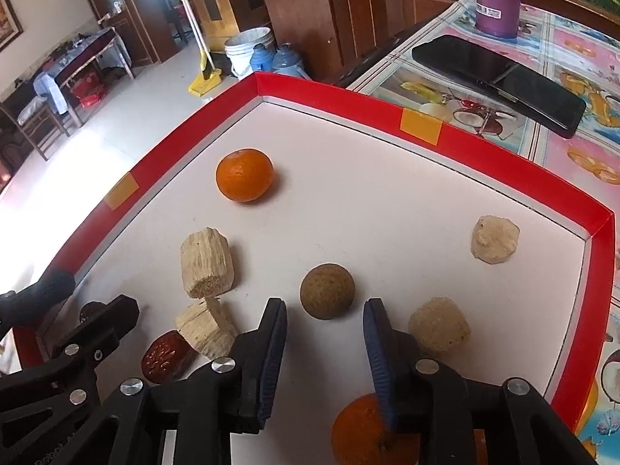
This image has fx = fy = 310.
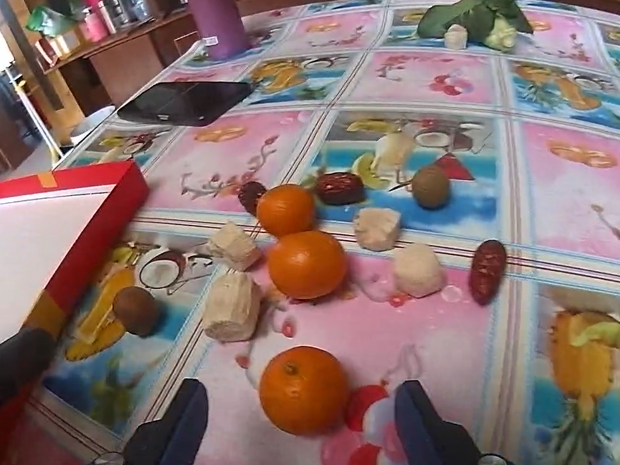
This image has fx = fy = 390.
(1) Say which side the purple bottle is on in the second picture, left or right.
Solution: left
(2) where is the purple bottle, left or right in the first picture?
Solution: right
